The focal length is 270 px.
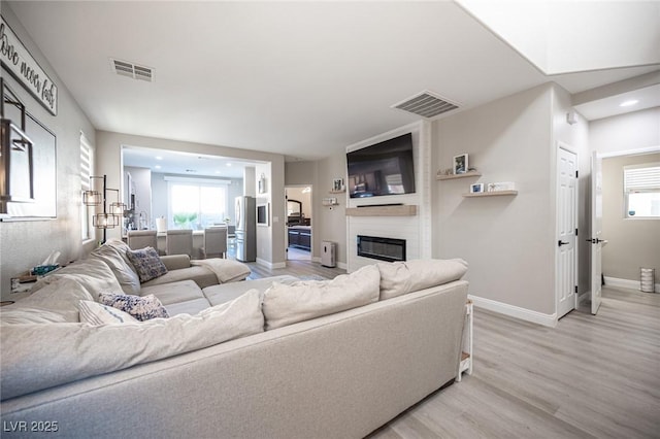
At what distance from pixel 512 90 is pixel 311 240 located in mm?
5273

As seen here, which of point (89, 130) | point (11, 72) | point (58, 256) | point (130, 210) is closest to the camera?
point (11, 72)

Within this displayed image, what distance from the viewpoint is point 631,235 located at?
13.8 ft

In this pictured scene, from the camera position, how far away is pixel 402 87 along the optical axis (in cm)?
297

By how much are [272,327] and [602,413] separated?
7.13 ft

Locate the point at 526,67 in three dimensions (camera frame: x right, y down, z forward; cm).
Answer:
(192, -149, 260)

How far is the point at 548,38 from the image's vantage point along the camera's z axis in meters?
2.62

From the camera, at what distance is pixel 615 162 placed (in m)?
4.38

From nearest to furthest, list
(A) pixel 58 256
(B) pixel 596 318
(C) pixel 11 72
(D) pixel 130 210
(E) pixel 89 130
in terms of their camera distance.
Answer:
(C) pixel 11 72
(A) pixel 58 256
(B) pixel 596 318
(E) pixel 89 130
(D) pixel 130 210

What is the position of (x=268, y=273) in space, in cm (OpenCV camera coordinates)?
(-135, 119, 584)

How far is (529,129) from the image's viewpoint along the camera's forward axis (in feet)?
10.1

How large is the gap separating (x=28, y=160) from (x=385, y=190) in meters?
4.21

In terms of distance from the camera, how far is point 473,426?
1582mm

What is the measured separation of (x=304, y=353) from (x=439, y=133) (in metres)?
3.89

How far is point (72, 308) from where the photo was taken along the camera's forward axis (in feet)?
3.81

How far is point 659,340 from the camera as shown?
2.57 metres

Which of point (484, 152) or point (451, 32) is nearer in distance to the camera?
point (451, 32)

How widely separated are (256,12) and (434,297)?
2269mm

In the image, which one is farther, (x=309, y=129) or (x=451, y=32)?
(x=309, y=129)

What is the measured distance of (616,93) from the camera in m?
2.99

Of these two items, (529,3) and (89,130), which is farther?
(89,130)

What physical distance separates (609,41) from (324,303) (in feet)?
12.4

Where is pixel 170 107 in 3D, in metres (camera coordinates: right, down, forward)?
(-2.06, -1.45, 3.43)
